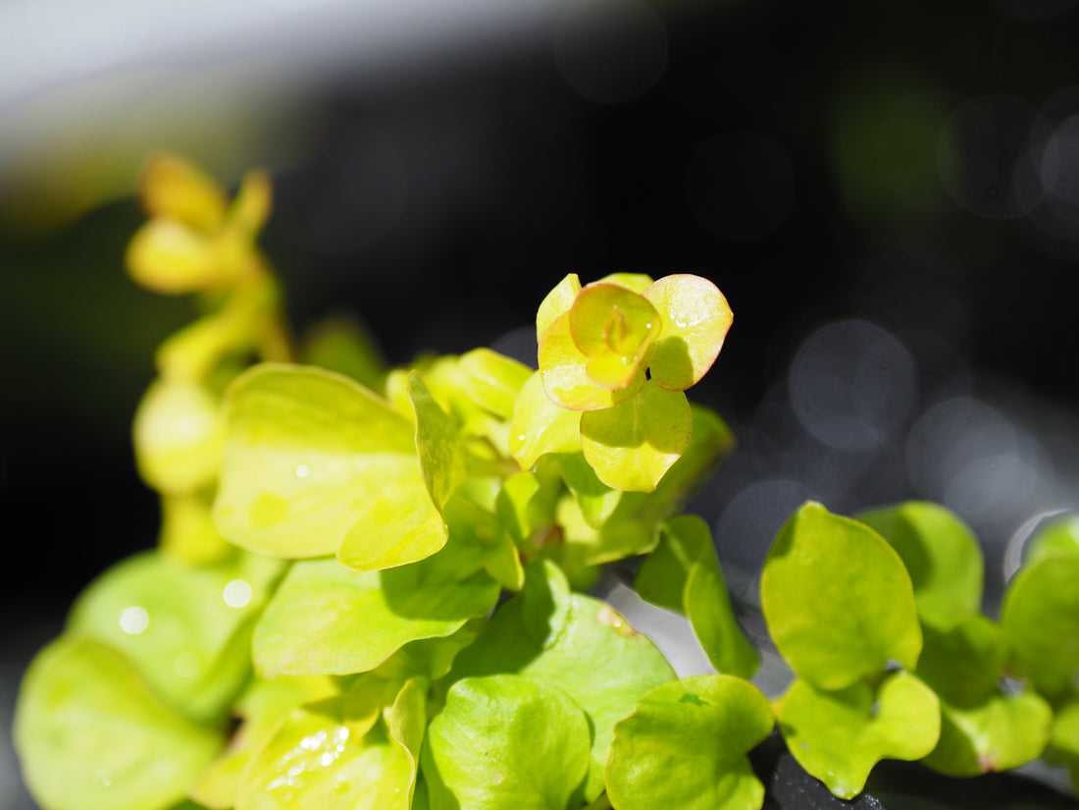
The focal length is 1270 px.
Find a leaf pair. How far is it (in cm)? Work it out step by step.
Pixel: (845, 648)
Endpoints: (817, 504), (860, 790)
Size in pixels = √((860 − 817)² + (790 − 504)²) = 289 px
Physical size ≈ 2.1 cm
Depth = focal length × physical size / size in pixels = 1270 × 2.1 / 289 = 9.2 cm
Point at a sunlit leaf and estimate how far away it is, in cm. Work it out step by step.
Pixel: (359, 616)
Endpoints: (254, 639), (497, 587)
Size in pixels = √((497 − 254)² + (639 − 587)²) = 249 px
Physical size ≈ 1.8 cm
Depth = focal length × physical size / size in pixels = 1270 × 1.8 / 249 = 9.2 cm
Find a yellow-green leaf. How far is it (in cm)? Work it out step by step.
Pixel: (322, 472)
Endpoints: (225, 409), (442, 543)
Size in pixels = √((442 − 225)² + (543 − 409)²) = 255 px
Physical size ≈ 2.1 cm
Depth = focal length × physical size / size in pixels = 1270 × 2.1 / 255 = 10.5 cm
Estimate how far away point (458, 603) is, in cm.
9.3
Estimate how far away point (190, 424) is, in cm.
13.6
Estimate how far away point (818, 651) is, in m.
0.094
